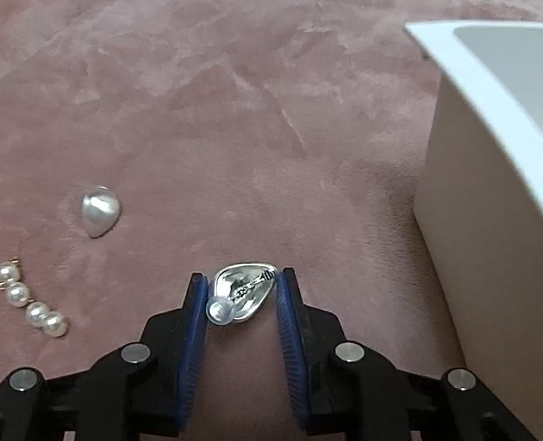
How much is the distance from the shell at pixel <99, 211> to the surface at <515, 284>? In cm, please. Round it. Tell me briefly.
Estimated: 17 cm.
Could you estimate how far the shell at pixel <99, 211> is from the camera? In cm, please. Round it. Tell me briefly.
I'd say 16 cm.
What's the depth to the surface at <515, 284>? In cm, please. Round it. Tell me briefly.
9 cm or so.
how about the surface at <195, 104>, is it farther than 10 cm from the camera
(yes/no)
yes
